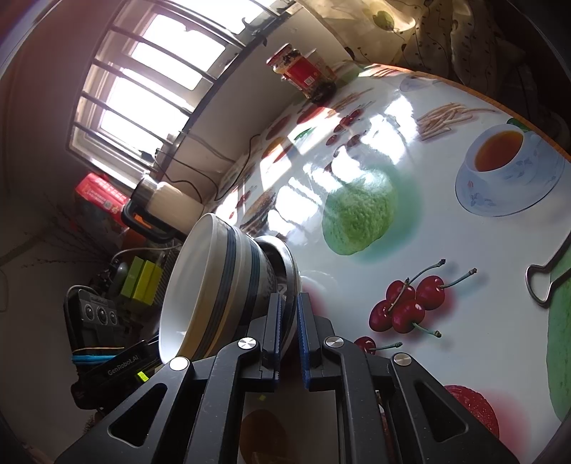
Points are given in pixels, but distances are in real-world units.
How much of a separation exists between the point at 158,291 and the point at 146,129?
562 mm

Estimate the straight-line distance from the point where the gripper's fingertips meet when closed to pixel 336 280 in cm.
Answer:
4.4

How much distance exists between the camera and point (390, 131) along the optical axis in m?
0.173

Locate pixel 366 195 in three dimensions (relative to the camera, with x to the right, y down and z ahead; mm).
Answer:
(66, -38, 167)

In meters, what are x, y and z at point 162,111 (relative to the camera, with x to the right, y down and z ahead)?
(-0.416, -0.446, 0.562)

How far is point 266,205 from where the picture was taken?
31.0cm

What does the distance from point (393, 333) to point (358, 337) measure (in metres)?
0.022

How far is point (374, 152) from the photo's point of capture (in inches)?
7.11

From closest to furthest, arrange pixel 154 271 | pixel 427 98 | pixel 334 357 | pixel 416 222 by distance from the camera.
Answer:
1. pixel 334 357
2. pixel 416 222
3. pixel 427 98
4. pixel 154 271

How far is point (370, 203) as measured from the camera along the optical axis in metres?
0.160

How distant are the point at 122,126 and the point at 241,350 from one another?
3.113 feet

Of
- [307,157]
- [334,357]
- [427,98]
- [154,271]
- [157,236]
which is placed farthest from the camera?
[154,271]

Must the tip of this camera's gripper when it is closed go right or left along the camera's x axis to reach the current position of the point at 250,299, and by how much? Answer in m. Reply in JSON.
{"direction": "left", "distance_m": 0.020}

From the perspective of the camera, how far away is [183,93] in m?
0.571

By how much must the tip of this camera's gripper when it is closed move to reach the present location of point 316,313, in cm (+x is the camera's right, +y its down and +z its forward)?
(2.2, 1.5, 2.3)

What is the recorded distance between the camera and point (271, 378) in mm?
62

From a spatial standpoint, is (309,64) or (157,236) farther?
(157,236)

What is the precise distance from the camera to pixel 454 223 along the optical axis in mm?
98

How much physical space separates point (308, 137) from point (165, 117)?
58.4 cm

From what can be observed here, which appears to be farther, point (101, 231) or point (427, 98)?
point (101, 231)

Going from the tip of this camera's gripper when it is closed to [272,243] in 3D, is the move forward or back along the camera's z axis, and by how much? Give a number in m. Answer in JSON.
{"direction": "forward", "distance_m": 0.033}

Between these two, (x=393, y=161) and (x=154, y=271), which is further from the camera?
(x=154, y=271)

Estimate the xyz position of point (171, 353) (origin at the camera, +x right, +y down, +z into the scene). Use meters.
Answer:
(-0.084, 0.082, 0.131)

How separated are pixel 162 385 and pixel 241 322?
5.9cm

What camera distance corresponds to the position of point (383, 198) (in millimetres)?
150

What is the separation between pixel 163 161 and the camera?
0.677 meters

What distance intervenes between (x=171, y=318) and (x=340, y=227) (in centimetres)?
16.4
